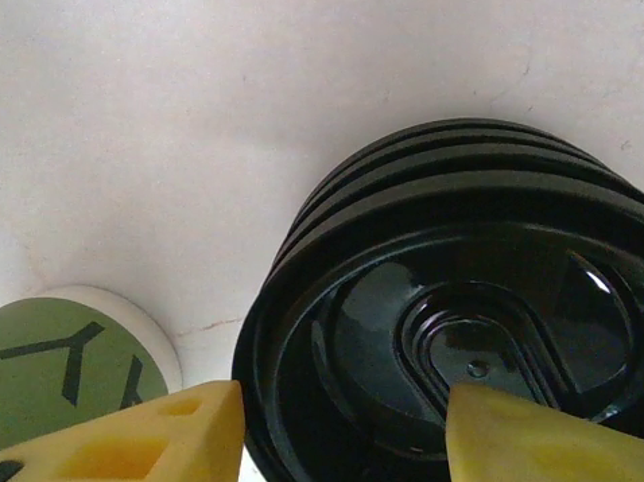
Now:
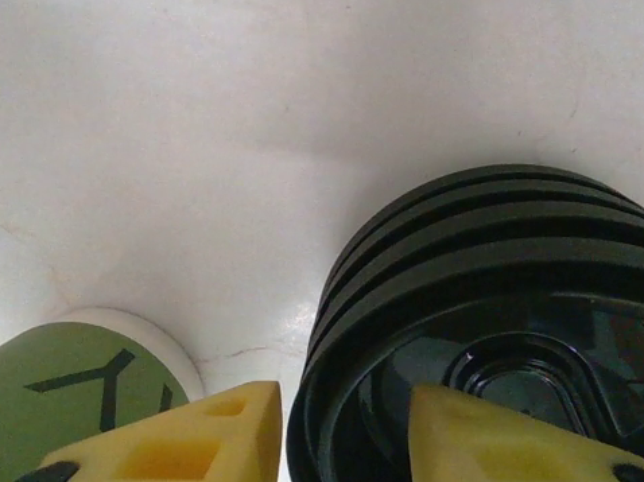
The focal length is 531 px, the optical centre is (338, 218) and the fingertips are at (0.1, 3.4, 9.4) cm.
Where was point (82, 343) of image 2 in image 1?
[52, 316]
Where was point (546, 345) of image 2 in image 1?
[496, 295]
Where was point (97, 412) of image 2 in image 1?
[60, 382]
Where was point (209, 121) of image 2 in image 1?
[168, 96]
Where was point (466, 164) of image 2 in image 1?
[422, 120]
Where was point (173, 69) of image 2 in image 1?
[130, 43]
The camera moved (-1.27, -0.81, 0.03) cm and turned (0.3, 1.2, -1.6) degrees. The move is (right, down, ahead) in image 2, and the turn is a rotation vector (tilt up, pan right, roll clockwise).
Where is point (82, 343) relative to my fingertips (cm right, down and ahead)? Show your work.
Match in image 1: (52, 316)
Lens distortion: small
Corrected for the turn = (52, 316) rotated by (-0.3, -1.2, 1.6) degrees = (34, 312)
Disparity in x = 34 - 82 = -48 px
Pixels from centre = 34 - 338 = -304 px
Depth = (focal length * move right - pixels from centre * move ahead) / disparity = (531 * (-1.27) - (-304) * 0.03) / (-48) = (-674.37 - (-9.12)) / (-48) = -665.25 / (-48) = 13.9 cm
Right of the camera = (x - centre x) * depth / focal length = (82 - 338) * 13.9 / 531 = -6.7 cm
Down from the camera = (y - centre y) * depth / focal length = (343 - 218) * 13.9 / 531 = 3.3 cm
Offset = (right, down, depth) - fingertips = (-6.7, 3.3, 13.9) - (0.1, 3.4, 9.4) = (-6.8, -0.1, 4.5) cm
Between the fingers? no
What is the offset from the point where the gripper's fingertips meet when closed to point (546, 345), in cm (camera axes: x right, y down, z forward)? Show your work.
Match in image 1: (496, 295)
Lens distortion: small
Corrected for the turn = (496, 295) rotated by (-0.3, -1.2, 1.6) degrees = (482, 302)
Disparity in x = 482 - 546 = -64 px
Pixels from centre = 482 - 338 = 144 px
Depth = (focal length * move right - pixels from centre * move ahead) / disparity = (531 * (-1.27) - 144 * 0.03) / (-64) = (-674.37 - 4.32) / (-64) = -678.69 / (-64) = 10.6 cm
Right of the camera = (x - centre x) * depth / focal length = (546 - 338) * 10.6 / 531 = 4.2 cm
Down from the camera = (y - centre y) * depth / focal length = (345 - 218) * 10.6 / 531 = 2.5 cm
Offset = (right, down, depth) - fingertips = (4.2, 2.5, 10.6) - (0.1, 3.4, 9.4) = (4.1, -0.9, 1.2) cm
Between the fingers? maybe
